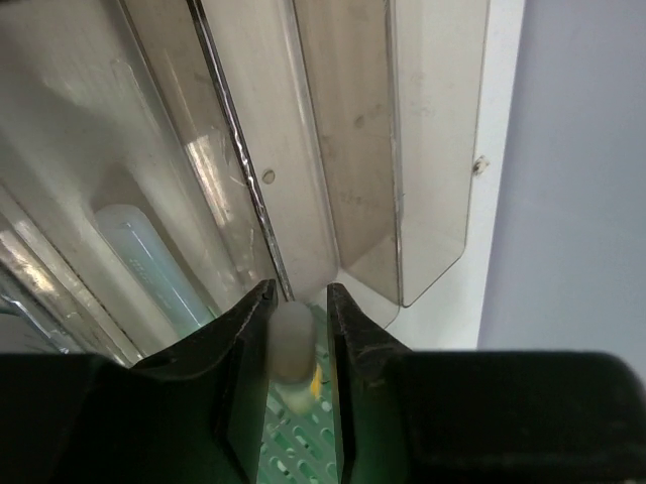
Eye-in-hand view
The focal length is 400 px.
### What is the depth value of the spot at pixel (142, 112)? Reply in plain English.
It's 166 millimetres away.

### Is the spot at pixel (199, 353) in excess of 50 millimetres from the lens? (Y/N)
Y.

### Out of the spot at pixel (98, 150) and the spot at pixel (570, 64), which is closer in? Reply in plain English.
The spot at pixel (98, 150) is in front.

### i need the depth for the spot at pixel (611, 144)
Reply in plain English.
It's about 350 millimetres away.

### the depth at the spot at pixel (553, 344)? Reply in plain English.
Roughly 561 millimetres.

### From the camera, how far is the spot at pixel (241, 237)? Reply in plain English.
The depth is 221 millimetres.

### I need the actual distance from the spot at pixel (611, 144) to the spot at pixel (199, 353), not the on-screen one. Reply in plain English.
roughly 410 millimetres

